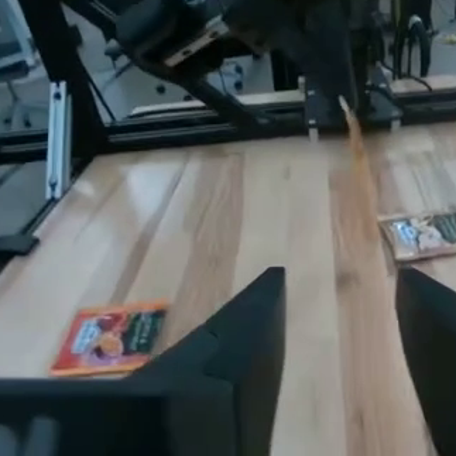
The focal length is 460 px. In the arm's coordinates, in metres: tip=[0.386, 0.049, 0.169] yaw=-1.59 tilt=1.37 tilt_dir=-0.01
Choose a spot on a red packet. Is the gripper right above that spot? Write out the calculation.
Red packet: at (113, 335)
Spot straight below the gripper: below the picture
Gap right in the picture ≈ -0.165 m
Gap up in the picture ≈ 0.159 m
Picture right, in the arm's axes = (cos(yaw), sin(yaw)) = (cos(-1.59), sin(-1.59)) = (-0.019, -1.000)
Picture up, in the arm's axes = (-sin(yaw), cos(yaw)) = (1.000, -0.019)
Move = gap right × picture right + gap up × picture up = -0.165 × (-0.019, -1.000) + 0.159 × (1.000, -0.019) = (0.162, 0.162) m
New position = tip + move = (0.386, 0.049) + (0.162, 0.162) = (0.548, 0.211) m
Distance to move = √(0.162² + 0.162²) = 0.229 m
Lined up (within 0.02 m)? 0.229 ≥ 0.02, so no
